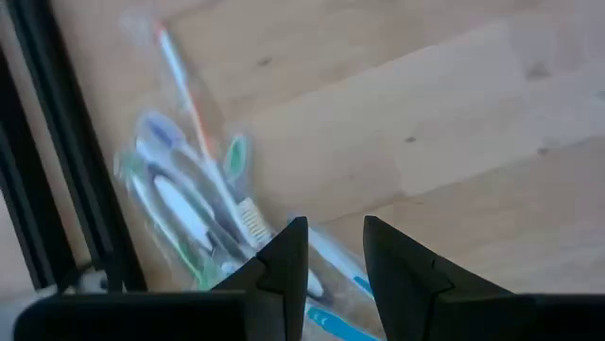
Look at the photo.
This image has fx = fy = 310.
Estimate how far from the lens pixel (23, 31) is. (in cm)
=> 23.5
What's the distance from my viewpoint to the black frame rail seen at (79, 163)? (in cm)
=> 23.2
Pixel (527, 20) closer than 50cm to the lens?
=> yes
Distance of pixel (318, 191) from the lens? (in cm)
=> 22.2
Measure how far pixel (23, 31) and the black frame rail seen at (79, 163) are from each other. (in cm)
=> 11.2
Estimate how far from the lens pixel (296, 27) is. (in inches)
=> 8.6
